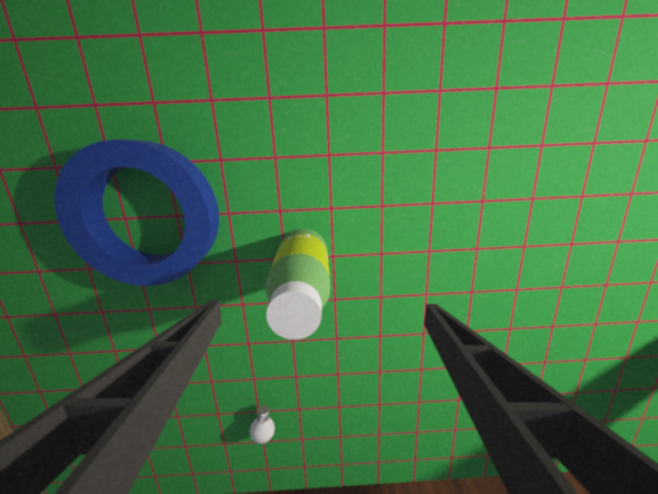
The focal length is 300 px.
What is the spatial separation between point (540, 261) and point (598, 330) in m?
0.108

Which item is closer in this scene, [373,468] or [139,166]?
[139,166]

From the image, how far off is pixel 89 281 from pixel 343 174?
24.4 cm

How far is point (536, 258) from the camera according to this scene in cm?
27.5

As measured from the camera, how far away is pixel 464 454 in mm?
352

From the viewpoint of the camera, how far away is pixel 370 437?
339 millimetres

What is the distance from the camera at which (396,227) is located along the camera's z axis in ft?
0.859

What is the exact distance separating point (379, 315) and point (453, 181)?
13.8cm

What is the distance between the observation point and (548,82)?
0.752 feet

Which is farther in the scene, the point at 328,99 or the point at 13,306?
the point at 13,306

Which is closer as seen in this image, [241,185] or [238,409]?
[241,185]

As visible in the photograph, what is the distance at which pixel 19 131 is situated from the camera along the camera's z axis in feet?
0.748

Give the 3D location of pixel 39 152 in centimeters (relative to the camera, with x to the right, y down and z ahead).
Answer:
(-22.5, -7.3, 23.3)

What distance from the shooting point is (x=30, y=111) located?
0.224 meters

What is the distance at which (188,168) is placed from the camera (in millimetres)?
225

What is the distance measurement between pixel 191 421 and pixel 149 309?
0.138m

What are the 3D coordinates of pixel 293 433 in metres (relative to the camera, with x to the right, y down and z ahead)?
(-0.039, 0.207, 0.333)
